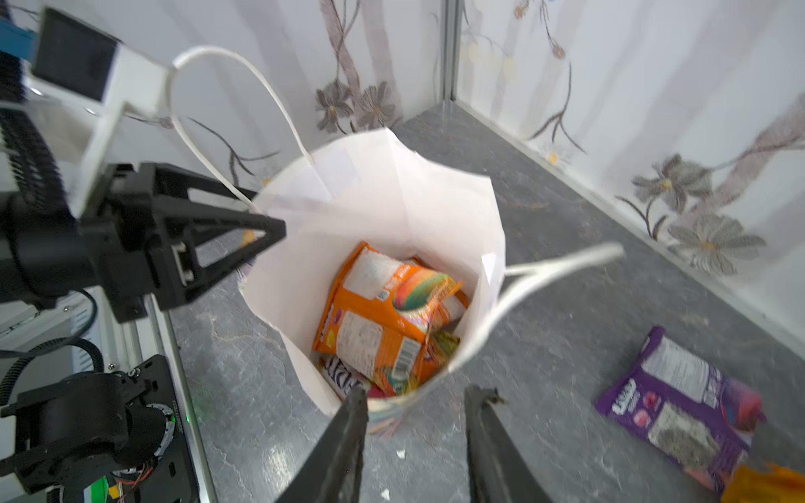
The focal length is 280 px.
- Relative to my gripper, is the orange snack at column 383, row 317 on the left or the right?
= left
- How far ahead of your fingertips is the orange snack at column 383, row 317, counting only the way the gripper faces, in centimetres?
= 15.9
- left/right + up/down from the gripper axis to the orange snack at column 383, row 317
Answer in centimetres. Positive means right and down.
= [-2.7, 10.3]
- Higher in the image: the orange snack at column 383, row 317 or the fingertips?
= the orange snack at column 383, row 317
